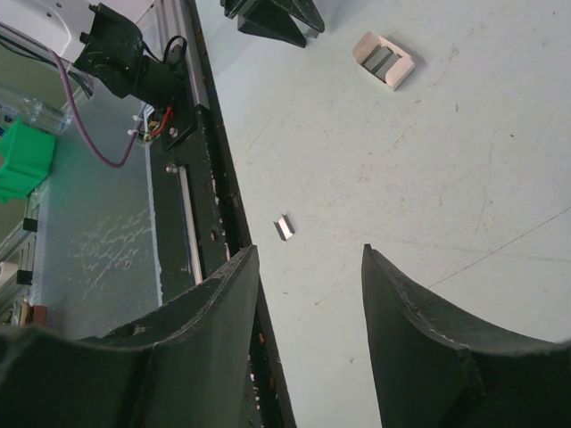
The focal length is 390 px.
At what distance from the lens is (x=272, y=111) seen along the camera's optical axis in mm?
463

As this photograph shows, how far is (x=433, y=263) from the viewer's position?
0.290 m

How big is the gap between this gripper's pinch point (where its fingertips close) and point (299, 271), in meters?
0.225

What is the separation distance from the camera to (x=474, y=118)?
30.1cm

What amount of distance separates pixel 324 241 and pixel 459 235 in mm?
124

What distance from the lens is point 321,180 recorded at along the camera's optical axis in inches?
15.13

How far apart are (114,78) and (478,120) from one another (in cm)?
45.6

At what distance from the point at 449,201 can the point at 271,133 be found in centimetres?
23.1

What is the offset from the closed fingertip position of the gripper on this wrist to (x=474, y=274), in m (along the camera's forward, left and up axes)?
(0.119, -0.127, -0.027)

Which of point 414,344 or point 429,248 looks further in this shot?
point 429,248

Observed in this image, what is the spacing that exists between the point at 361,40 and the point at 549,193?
235mm

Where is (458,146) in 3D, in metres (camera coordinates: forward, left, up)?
(0.303, -0.140, 0.055)

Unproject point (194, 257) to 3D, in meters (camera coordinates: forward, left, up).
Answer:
(0.472, 0.108, -0.052)

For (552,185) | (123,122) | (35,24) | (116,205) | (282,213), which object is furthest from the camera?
(123,122)

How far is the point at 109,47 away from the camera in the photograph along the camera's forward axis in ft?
1.636

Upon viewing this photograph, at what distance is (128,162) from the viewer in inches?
25.84

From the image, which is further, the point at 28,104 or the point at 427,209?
the point at 28,104

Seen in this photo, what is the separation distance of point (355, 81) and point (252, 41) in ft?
0.681

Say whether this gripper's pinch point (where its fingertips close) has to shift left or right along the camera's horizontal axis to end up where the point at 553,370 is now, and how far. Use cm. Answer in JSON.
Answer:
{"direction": "right", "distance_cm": 1.7}

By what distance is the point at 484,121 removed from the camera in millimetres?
294

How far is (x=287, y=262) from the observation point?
15.09 inches

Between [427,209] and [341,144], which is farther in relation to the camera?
[341,144]

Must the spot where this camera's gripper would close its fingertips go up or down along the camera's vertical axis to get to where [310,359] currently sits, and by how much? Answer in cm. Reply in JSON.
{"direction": "down", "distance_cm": 11.1}

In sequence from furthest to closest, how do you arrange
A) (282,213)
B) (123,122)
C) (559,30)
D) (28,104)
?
(28,104), (123,122), (282,213), (559,30)

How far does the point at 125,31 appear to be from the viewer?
516mm

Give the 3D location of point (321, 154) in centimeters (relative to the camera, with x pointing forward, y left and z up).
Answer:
(39.4, -3.8, 6.1)

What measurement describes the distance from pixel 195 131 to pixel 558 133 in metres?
0.437
